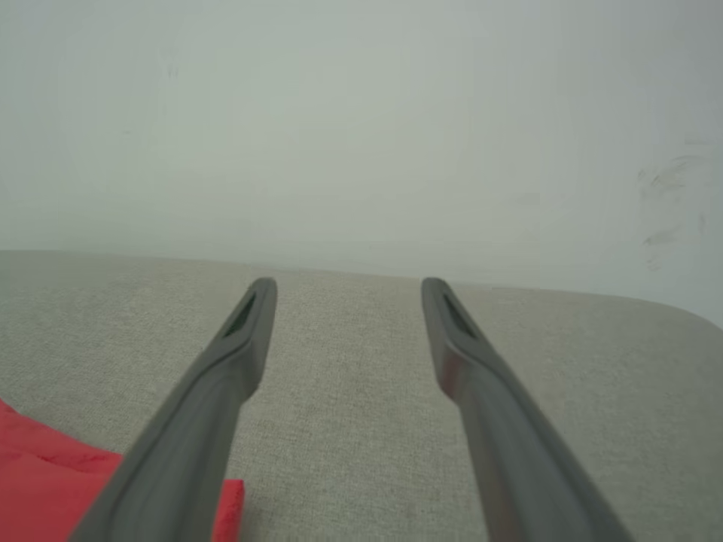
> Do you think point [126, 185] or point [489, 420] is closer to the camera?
Point [489, 420].
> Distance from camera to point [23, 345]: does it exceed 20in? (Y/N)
N.
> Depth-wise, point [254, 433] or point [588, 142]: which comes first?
Point [254, 433].
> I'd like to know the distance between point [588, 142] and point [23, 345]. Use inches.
28.2in.
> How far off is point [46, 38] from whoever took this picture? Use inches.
21.7in.
